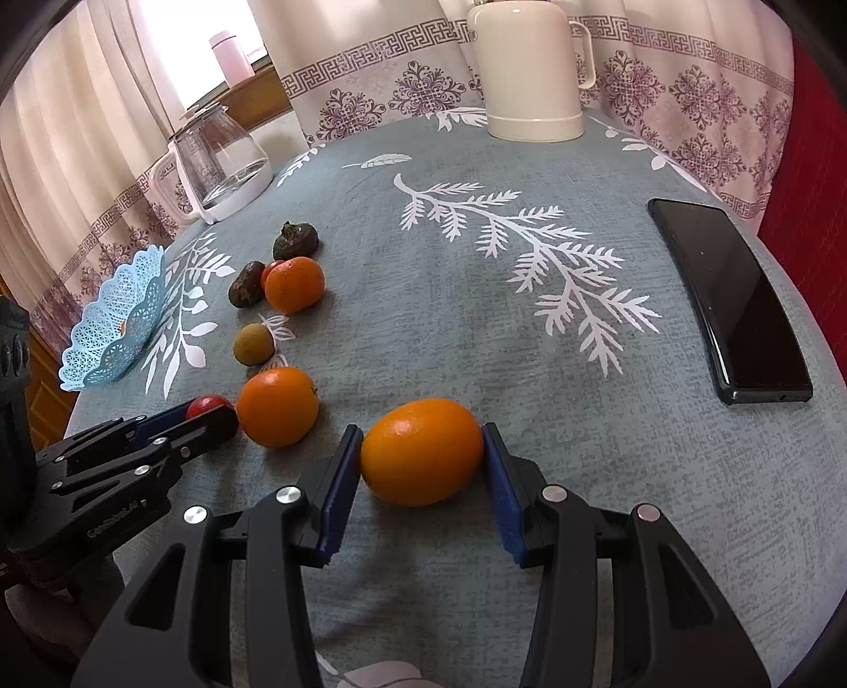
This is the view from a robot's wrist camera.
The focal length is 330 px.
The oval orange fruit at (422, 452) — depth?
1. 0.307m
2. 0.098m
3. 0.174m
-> 2. 0.098m
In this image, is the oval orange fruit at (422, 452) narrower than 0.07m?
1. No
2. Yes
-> 2. Yes
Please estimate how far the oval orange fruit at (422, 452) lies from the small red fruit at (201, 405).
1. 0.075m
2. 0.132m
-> 2. 0.132m
